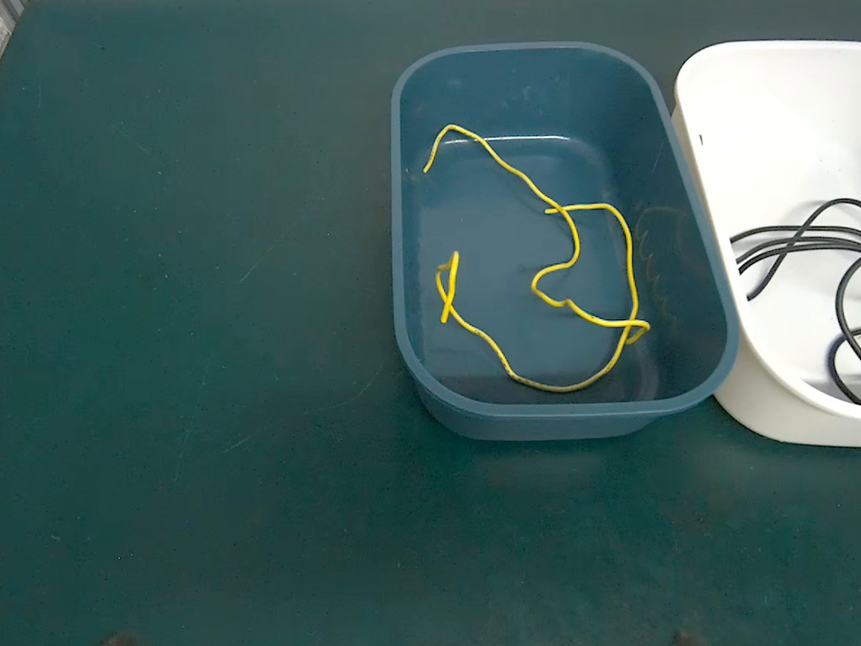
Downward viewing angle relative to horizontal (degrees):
58
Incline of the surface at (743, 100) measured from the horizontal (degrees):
79
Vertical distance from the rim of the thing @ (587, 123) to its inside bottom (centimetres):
6
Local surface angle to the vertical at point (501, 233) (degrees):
90
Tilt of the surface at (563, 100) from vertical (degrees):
10
